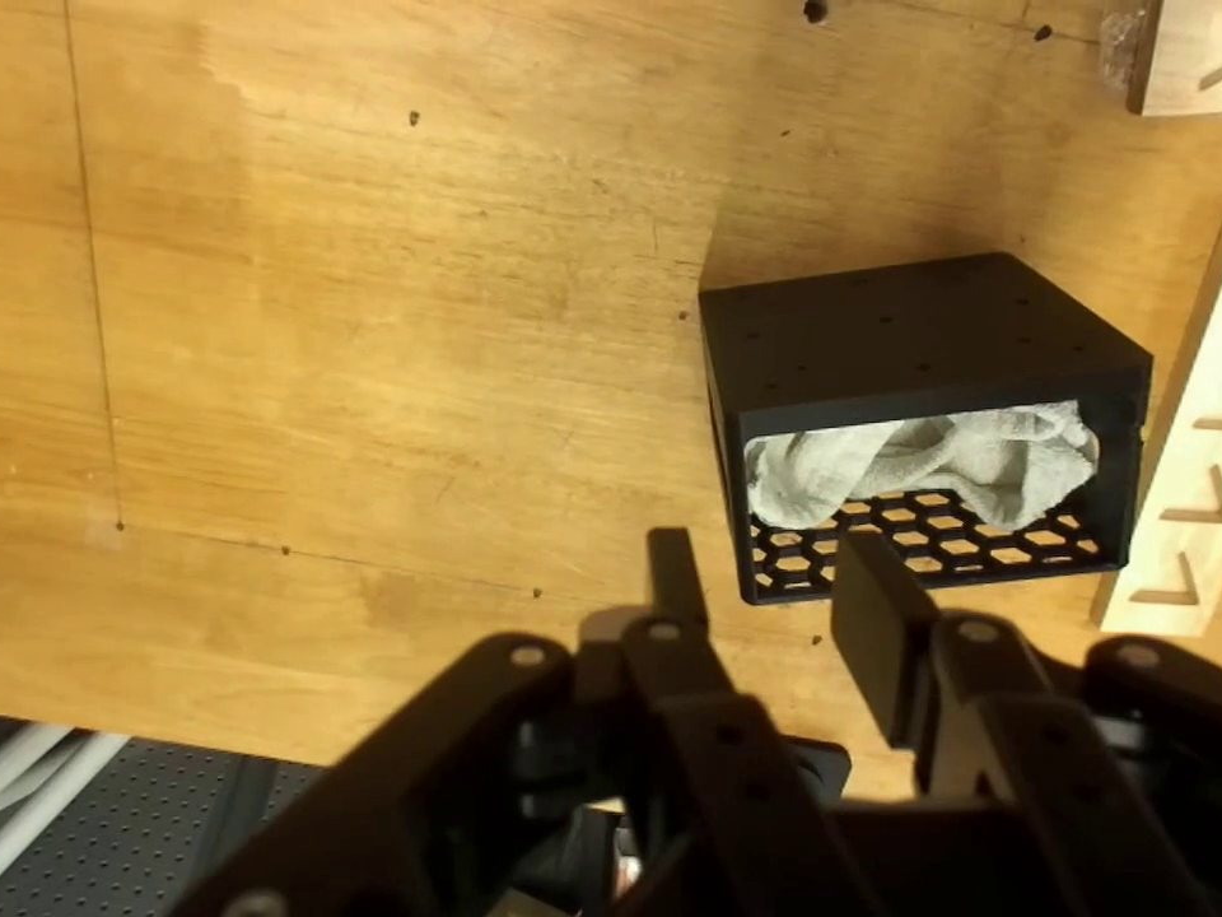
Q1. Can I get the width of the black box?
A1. 134 mm

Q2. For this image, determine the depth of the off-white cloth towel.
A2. 337 mm

